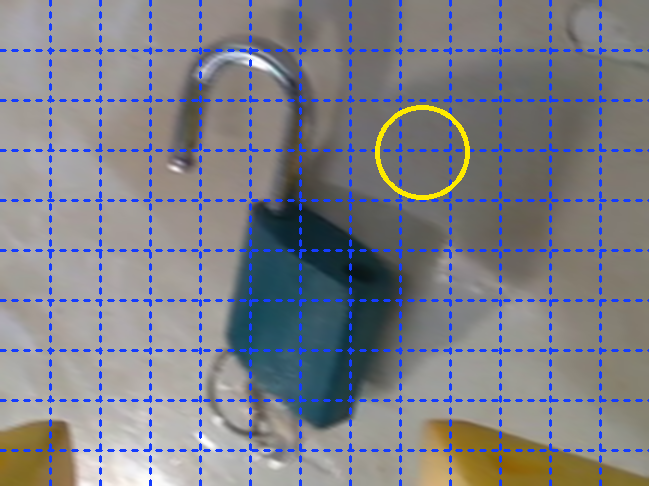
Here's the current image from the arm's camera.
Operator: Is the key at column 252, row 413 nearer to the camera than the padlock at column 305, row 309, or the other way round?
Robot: The padlock, I think.
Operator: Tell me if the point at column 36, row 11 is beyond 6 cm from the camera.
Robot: Yes.
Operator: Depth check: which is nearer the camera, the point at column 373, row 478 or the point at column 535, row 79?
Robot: The closer one is the point at column 535, row 79.
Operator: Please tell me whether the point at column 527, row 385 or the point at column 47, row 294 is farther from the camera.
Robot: The point at column 47, row 294 is further away.
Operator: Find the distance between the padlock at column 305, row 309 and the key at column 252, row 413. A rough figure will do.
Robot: That's roughly 4 cm.
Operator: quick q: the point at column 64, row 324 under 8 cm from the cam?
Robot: No.
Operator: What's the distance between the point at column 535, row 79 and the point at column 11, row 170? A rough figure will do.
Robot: Around 11 cm.
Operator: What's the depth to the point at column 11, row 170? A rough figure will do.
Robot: Its depth is about 17 cm.
